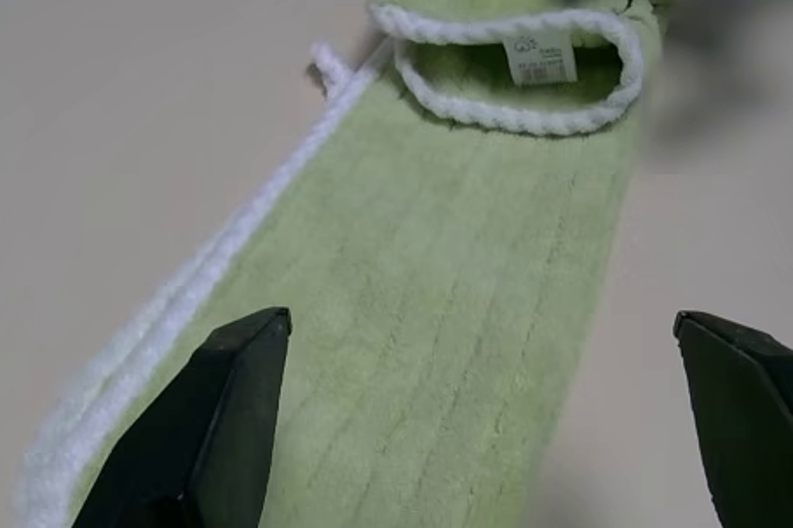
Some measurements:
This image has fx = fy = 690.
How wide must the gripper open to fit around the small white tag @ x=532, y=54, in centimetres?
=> Approx. 2.6 cm.
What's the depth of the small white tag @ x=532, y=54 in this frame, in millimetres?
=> Approx. 279 mm.
